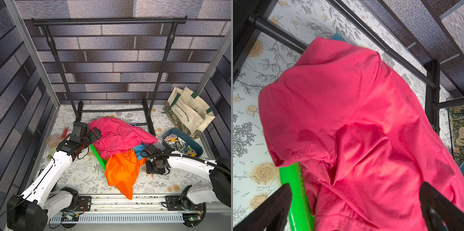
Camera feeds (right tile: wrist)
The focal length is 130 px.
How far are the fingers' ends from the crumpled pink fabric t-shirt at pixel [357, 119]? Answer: About 13 centimeters
